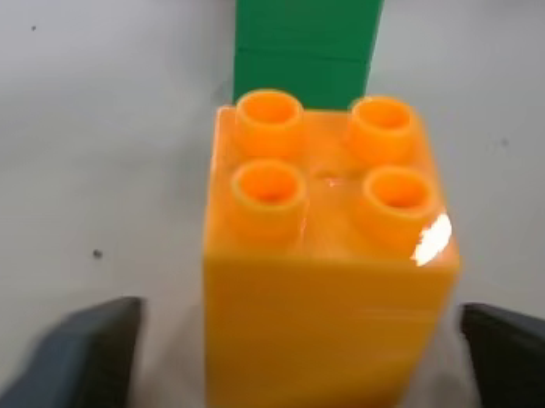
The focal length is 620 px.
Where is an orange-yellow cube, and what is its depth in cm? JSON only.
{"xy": [334, 260], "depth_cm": 7.7}
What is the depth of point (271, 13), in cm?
13.3
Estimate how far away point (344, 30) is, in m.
0.135
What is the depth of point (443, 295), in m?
0.080
